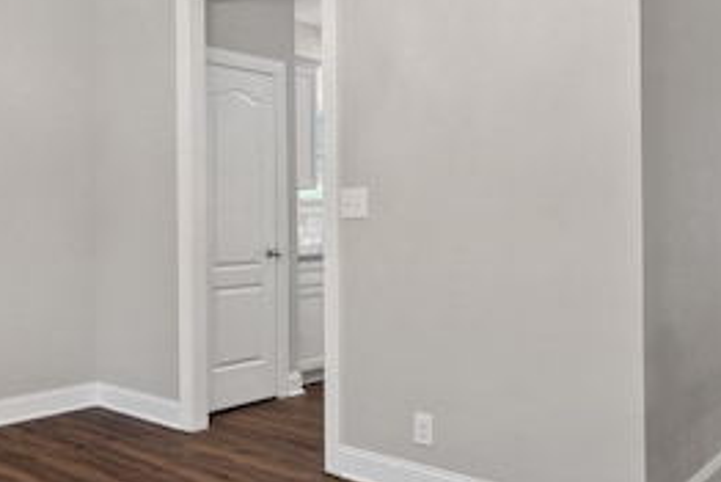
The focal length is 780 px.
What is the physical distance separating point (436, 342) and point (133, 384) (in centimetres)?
204

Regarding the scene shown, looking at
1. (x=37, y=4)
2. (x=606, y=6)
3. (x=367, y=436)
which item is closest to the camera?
(x=606, y=6)

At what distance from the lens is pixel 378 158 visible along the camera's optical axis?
11.5 feet

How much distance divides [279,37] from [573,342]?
292cm

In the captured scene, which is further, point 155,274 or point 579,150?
point 155,274

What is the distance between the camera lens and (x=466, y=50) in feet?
10.7

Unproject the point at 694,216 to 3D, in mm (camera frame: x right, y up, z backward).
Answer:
(1232, 99, -3456)

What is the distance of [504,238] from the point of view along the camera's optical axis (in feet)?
10.5

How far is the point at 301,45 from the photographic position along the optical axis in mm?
6965

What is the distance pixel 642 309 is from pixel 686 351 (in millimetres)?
510

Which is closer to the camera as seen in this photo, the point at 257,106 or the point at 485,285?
the point at 485,285

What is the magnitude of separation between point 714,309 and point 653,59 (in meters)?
1.19

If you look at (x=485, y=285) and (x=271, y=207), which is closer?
(x=485, y=285)

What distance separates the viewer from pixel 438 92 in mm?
3337

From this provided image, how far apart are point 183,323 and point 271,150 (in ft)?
4.41

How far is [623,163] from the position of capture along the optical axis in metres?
2.97

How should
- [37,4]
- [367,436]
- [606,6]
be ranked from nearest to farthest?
[606,6] → [367,436] → [37,4]

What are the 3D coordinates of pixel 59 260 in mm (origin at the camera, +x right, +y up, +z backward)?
(-1835, -119, -4449)

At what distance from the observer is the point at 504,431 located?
321 cm

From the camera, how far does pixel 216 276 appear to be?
178 inches

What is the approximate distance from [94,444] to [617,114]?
283 cm

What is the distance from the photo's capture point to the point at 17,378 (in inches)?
166

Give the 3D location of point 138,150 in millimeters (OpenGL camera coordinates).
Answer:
(-1320, 542, -4435)
